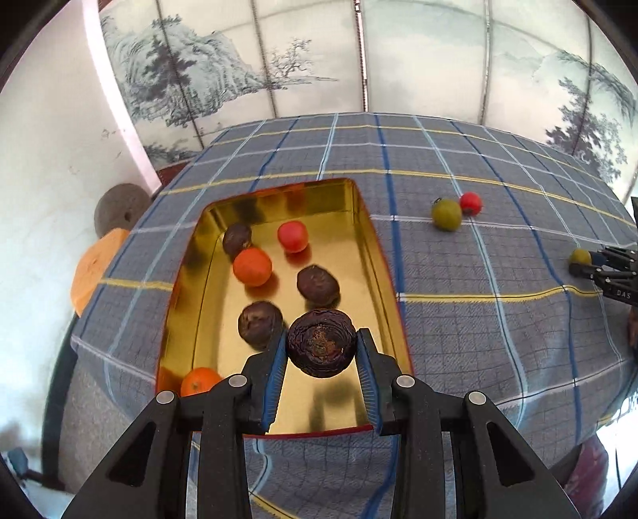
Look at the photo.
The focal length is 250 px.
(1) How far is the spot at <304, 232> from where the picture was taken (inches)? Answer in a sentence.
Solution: The depth of the spot at <304, 232> is 9.8 in.
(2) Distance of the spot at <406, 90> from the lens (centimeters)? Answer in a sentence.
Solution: The camera is separated from the spot at <406, 90> by 70.7 cm.
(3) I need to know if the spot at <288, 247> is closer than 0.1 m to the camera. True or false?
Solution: false
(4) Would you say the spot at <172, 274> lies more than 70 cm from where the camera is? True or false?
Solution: false
